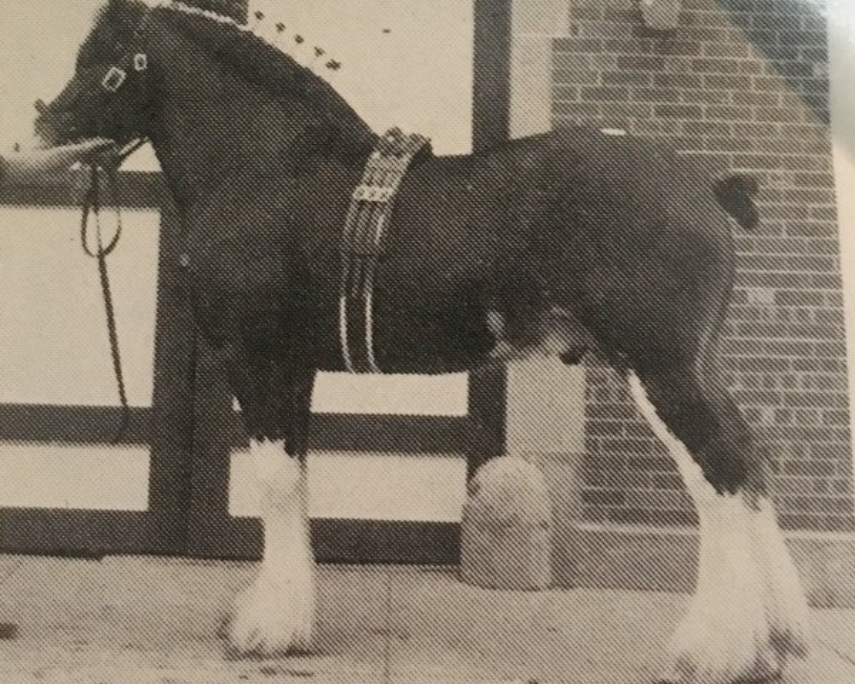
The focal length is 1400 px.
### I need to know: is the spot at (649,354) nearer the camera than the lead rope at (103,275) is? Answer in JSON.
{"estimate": true}

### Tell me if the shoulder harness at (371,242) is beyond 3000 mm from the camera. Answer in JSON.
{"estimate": true}

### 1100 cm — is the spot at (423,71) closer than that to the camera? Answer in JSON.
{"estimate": true}

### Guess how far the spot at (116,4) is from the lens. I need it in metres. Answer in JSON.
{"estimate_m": 4.680}

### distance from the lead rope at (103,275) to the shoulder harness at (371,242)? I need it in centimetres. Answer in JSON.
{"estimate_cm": 111.9}

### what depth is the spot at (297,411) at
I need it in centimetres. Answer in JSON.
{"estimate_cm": 453.2}

